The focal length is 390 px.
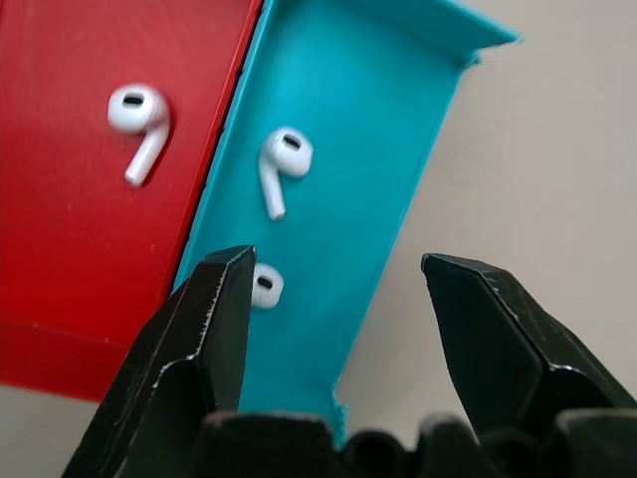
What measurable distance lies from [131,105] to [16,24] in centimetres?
4.0

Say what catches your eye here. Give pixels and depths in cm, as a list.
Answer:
- blue tray (348, 199): 13.9 cm
- red tray (60, 220): 12.5 cm

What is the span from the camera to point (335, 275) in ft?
0.471

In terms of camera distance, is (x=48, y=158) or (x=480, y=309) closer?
(x=480, y=309)

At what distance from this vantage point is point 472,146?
143 mm

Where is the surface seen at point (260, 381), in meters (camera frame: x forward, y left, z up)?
(0.144, 0.020, -0.052)

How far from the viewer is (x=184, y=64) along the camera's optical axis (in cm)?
12.2

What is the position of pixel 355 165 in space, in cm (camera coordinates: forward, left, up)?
(13.7, -1.5, 2.6)

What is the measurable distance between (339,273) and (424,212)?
3.9 cm

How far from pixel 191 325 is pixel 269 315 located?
79 mm

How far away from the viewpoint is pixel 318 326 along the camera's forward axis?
146 millimetres

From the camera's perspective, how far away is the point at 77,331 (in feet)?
0.435

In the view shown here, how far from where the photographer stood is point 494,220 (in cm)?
15.0

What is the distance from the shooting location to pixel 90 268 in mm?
130

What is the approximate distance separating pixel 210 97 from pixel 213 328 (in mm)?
87

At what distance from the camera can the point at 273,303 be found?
13.5cm

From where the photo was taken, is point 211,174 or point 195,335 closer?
point 195,335
